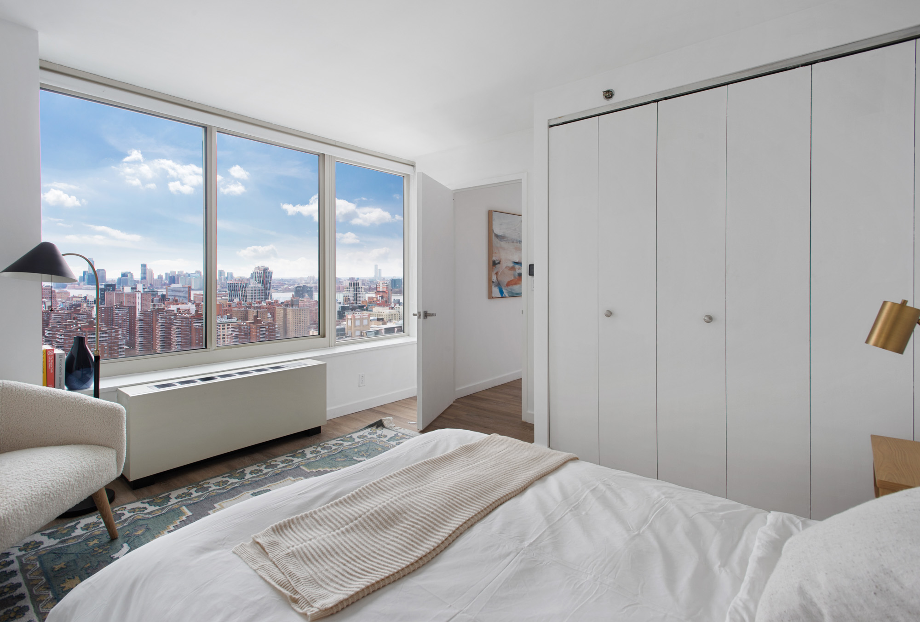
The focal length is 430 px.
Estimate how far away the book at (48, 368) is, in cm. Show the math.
Opposite edges: (48, 345), (48, 386)
Physical size ≈ 22.8 cm
Size in the image = 386 - 345 = 41 px
Distance = focal length * physical size / size in the image = 430 * 22.8 / 41 = 239.1 cm
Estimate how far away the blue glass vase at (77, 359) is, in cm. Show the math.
Opposite edges: (79, 335), (79, 389)
Physical size ≈ 30.2 cm
Size in the image = 389 - 335 = 54 px
Distance = focal length * physical size / size in the image = 430 * 30.2 / 54 = 240.5 cm
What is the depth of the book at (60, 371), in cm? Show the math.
Opposite edges: (60, 349), (60, 389)
Physical size ≈ 22.8 cm
Size in the image = 389 - 349 = 40 px
Distance = focal length * physical size / size in the image = 430 * 22.8 / 40 = 245.1 cm
